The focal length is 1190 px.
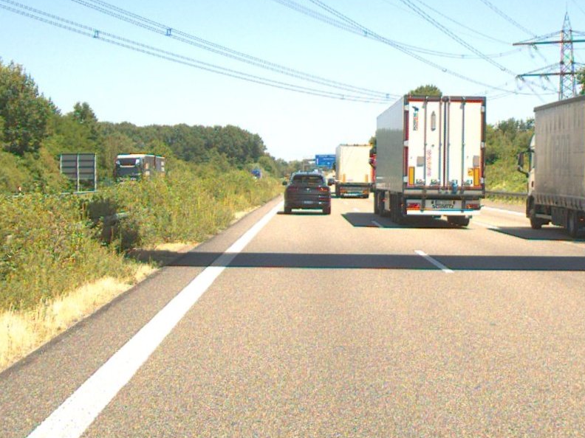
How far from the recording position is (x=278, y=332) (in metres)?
12.0

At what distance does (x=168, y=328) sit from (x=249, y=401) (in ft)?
13.6

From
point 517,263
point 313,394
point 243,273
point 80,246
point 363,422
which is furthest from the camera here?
point 517,263

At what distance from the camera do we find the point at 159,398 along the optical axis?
844 cm

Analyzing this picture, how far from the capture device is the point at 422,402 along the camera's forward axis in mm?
8255

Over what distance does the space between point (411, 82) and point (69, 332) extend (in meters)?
25.2

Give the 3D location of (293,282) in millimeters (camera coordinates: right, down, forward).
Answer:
(20, 895, 17932)

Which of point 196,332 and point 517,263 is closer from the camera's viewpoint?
point 196,332

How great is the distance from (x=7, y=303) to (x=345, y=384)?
5356 millimetres

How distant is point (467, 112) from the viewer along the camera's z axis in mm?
36312

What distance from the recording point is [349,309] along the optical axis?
14204mm

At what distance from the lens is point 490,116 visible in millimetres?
36041

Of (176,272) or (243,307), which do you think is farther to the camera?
(176,272)

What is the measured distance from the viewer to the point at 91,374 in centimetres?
940

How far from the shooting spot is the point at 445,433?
7.32m

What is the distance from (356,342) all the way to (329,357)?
107 centimetres

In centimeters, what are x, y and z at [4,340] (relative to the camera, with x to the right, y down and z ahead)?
(-253, 101, 1064)

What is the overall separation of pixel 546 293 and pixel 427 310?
2790 millimetres

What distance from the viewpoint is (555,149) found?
34.3 m

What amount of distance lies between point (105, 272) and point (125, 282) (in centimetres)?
48

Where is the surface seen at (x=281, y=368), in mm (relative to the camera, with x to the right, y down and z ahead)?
(-88, 1160, 9795)

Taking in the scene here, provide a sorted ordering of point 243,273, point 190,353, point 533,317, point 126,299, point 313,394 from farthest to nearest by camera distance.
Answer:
1. point 243,273
2. point 126,299
3. point 533,317
4. point 190,353
5. point 313,394

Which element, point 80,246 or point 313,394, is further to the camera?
point 80,246
